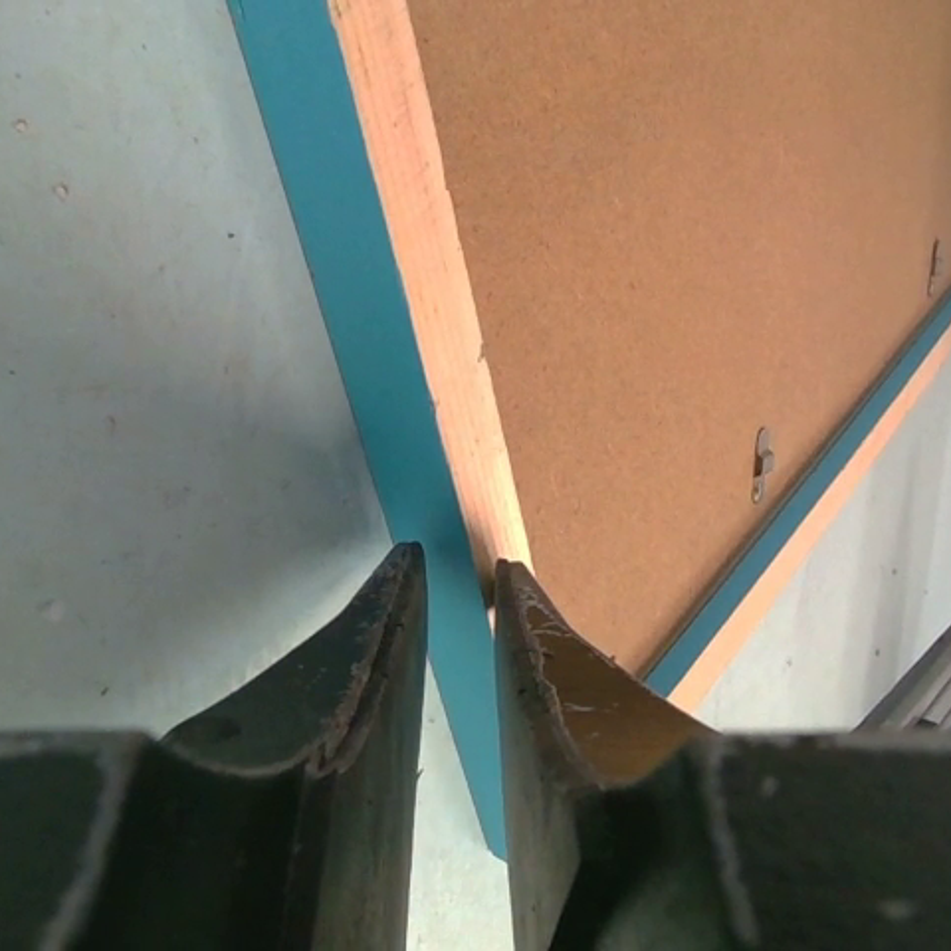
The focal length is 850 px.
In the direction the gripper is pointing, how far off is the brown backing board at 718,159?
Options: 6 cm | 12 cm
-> 12 cm
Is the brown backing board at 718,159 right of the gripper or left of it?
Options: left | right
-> right
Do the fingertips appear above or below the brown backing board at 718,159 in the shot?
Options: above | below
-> below
